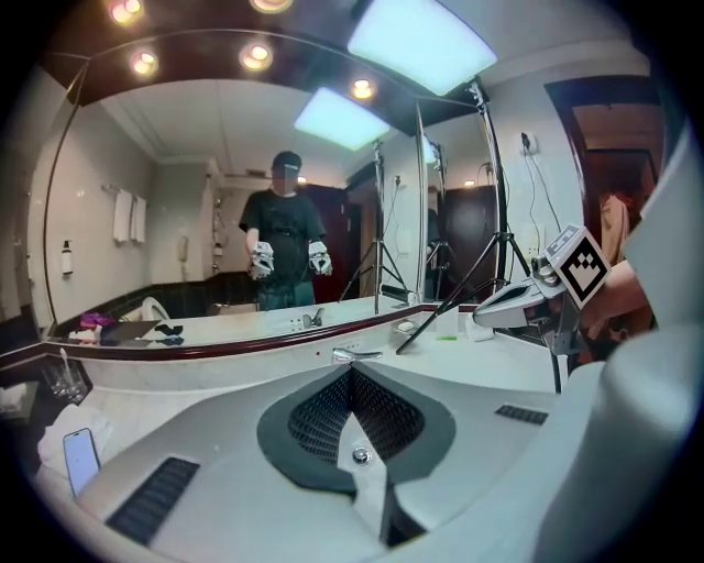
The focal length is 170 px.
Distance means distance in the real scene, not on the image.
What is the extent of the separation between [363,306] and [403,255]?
0.44 meters

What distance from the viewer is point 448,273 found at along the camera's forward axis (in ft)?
2.88

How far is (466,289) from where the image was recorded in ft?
2.60

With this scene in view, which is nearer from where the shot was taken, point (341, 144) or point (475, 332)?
point (475, 332)

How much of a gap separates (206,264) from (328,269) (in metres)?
1.40

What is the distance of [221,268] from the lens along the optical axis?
1.55 metres

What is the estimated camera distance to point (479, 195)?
0.72m

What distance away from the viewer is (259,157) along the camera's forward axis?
139.5 centimetres

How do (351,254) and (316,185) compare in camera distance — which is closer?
(316,185)

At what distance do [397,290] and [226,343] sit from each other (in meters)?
1.04

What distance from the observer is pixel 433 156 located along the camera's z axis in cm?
82.2

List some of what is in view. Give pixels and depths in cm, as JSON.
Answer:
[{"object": "faucet", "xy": [354, 355], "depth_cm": 37.0}]

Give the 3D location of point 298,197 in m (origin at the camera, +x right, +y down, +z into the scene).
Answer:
(-0.349, -0.555, 1.027)

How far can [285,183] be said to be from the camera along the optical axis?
3.038 ft

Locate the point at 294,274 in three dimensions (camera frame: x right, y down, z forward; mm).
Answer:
(-366, -33, 1049)

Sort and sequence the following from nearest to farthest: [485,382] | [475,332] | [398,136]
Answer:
[485,382]
[475,332]
[398,136]

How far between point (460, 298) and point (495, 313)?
30.8cm

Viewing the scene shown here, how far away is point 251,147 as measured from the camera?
48.14 inches
